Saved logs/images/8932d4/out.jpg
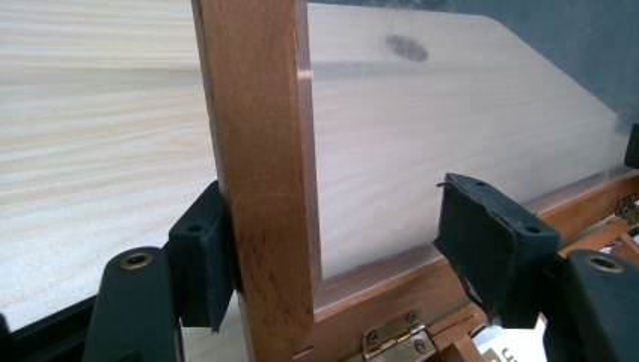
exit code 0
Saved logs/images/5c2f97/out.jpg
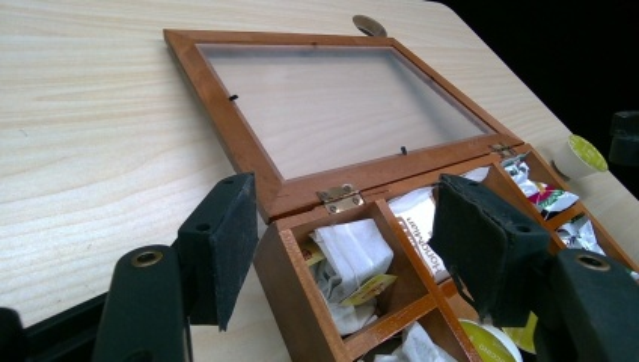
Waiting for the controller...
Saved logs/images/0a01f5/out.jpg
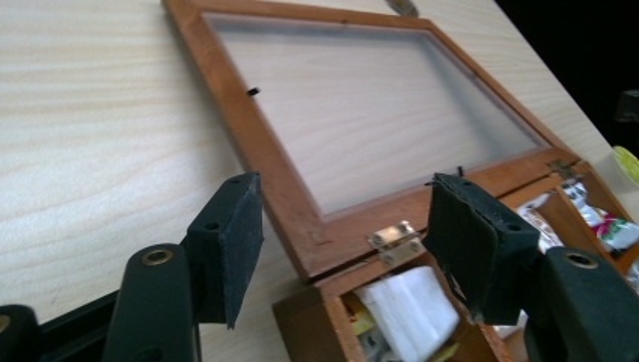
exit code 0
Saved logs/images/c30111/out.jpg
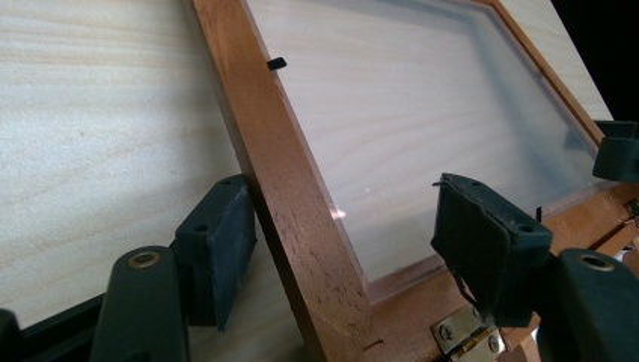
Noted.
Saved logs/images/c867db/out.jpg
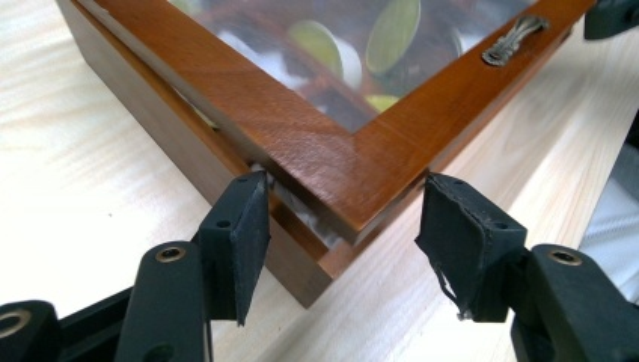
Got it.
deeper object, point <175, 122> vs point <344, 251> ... Point <175, 122>
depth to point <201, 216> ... 15.7 cm
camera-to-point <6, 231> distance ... 13.8 cm
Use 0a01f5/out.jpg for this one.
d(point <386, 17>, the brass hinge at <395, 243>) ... 24.1 cm
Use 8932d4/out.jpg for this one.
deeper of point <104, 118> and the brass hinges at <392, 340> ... Point <104, 118>
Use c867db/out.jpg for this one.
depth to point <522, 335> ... 6.6 cm
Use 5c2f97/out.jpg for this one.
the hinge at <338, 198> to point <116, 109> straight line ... 16.0 cm
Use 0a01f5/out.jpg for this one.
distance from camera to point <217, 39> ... 18.6 cm
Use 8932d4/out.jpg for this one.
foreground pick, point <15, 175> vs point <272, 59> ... Point <272, 59>
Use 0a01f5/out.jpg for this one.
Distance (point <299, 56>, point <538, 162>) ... 18.7 cm
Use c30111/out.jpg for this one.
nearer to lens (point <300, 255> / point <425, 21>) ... Point <300, 255>
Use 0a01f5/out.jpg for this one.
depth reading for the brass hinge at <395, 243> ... 13.7 cm
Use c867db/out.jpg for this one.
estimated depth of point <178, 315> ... 5.1 cm
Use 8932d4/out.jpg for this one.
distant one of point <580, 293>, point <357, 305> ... Point <357, 305>
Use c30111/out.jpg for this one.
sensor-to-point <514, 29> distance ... 30.3 cm
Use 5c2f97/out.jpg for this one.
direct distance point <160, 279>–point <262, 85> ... 24.4 cm
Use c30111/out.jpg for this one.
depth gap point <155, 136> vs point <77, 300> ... 2.5 cm
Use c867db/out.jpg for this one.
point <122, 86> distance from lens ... 16.1 cm
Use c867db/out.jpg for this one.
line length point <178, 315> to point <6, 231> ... 14.0 cm
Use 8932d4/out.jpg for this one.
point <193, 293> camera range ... 6.9 cm
